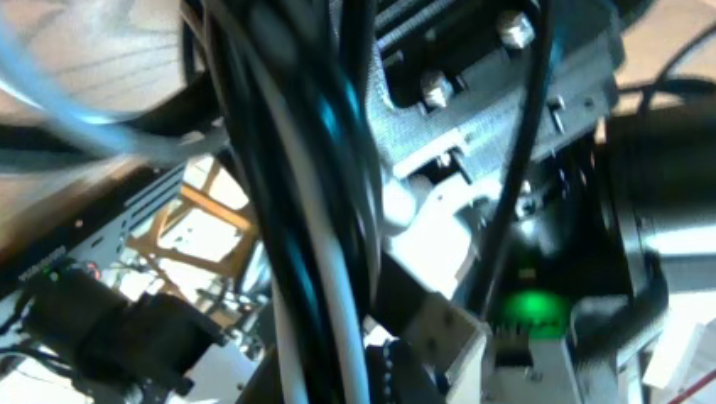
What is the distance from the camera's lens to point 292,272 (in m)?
0.072

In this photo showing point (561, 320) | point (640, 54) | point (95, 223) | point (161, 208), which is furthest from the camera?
point (640, 54)

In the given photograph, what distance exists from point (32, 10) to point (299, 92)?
31.7cm

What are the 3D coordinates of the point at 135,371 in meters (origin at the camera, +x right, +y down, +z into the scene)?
(-0.160, 0.121, 0.394)

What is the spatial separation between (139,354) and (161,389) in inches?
1.23

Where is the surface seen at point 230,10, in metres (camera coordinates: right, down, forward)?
(-0.015, -0.023, 0.065)

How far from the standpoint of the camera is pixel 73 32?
346 millimetres

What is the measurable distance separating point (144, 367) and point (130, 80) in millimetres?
225

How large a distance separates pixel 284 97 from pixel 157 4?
1.314 feet

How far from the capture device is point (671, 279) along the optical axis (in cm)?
20.4

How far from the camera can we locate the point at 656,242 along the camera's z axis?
0.640ft

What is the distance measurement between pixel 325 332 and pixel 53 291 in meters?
0.427

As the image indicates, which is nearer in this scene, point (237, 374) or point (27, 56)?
point (27, 56)

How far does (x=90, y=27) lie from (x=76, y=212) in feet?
0.607

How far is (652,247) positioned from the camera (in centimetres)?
19.7

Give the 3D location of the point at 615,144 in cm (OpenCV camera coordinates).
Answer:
(9.1, -2.1, 19.6)

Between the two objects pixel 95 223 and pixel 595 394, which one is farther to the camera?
pixel 95 223

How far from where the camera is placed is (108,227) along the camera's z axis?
0.483m

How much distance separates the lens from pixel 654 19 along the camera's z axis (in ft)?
2.325

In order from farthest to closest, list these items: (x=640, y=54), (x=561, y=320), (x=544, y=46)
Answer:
(x=640, y=54), (x=561, y=320), (x=544, y=46)

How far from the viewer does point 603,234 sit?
209 millimetres

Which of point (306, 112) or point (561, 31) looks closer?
point (306, 112)

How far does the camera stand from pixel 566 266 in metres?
0.226
